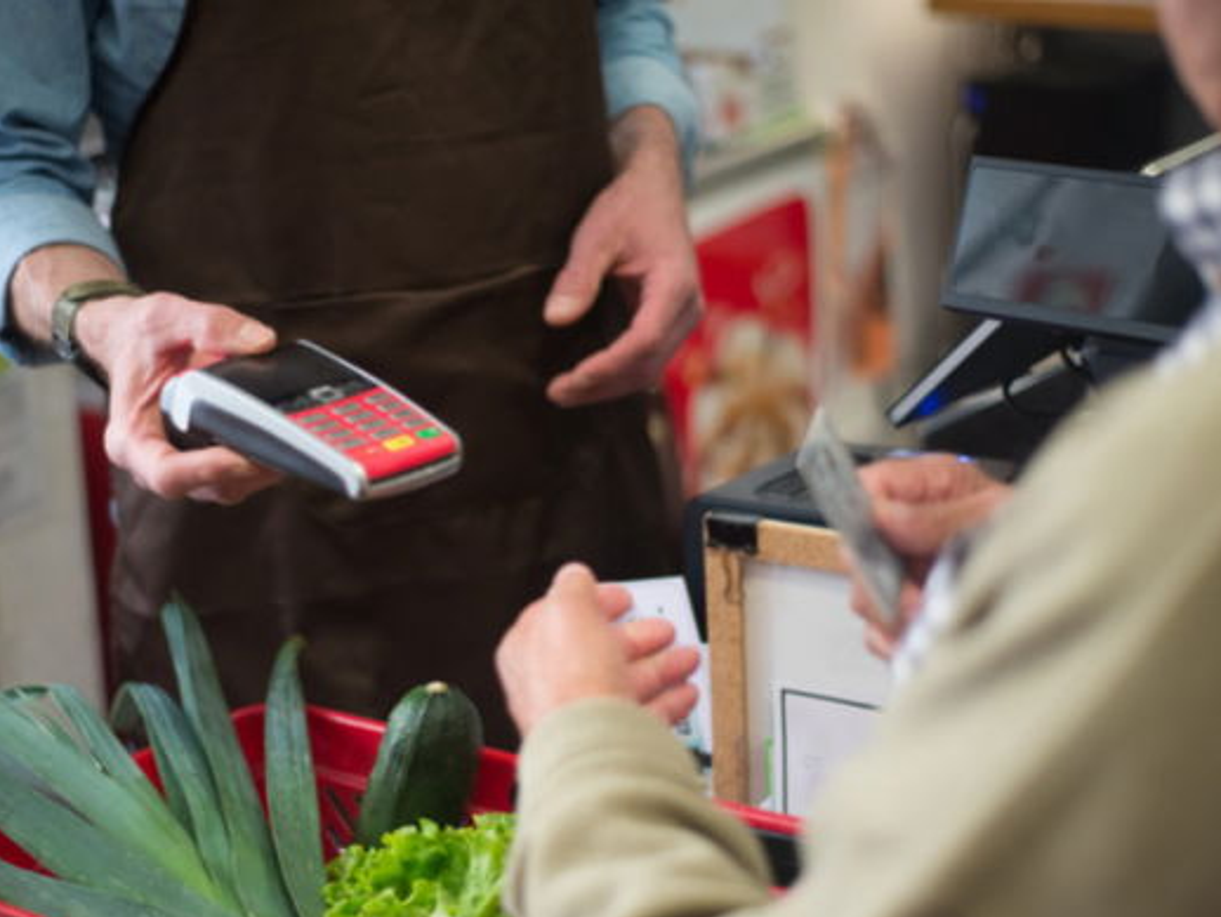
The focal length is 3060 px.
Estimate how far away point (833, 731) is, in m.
1.949
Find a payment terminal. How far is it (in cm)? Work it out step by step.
Location: (312, 420)
Opposite edges: (166, 387), (460, 456)
Apparent span = √((460 - 166)² + (456 - 387)²) = 302 px
Actual span ≈ 18.3 cm
Depth = focal length × actual span / apparent span = 3060 × 18.3 / 302 = 185.4 cm
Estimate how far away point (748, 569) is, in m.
1.952
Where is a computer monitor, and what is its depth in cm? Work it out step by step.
Location: (1054, 276)
Opposite edges: (889, 408), (1158, 213)
Apparent span = √((1158 - 889)² + (408 - 213)²) = 332 px
Actual span ≈ 19.8 cm
Depth = focal length × actual span / apparent span = 3060 × 19.8 / 332 = 182.5 cm
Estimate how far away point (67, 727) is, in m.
1.963
